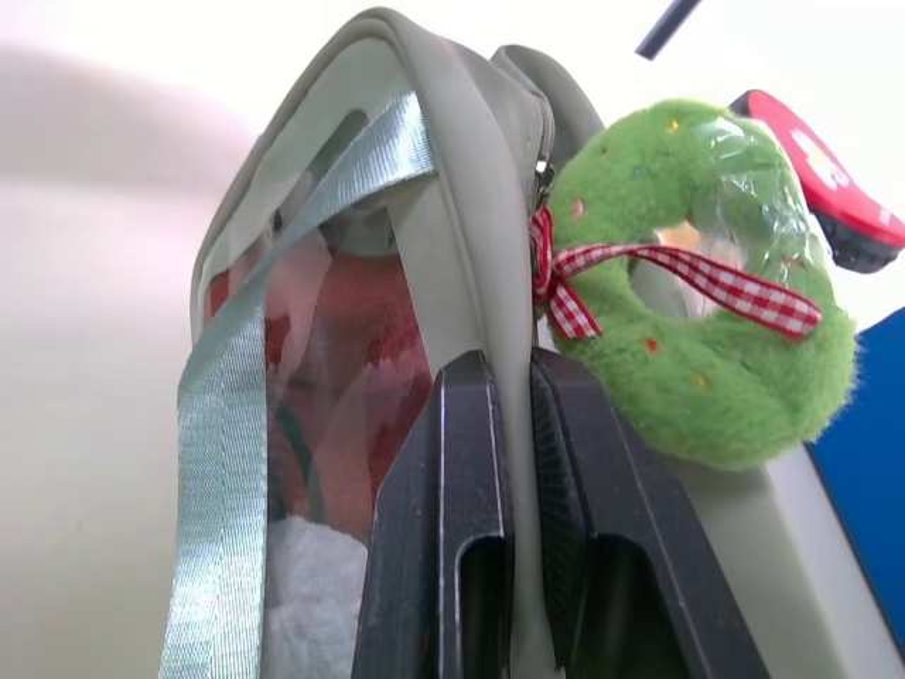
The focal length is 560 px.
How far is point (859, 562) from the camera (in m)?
0.373
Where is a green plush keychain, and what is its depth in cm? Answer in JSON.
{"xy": [724, 354], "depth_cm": 9.2}
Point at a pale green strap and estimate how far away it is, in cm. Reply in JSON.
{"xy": [218, 522], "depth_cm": 12.3}
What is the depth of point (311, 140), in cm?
14.8
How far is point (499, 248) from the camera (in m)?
0.099
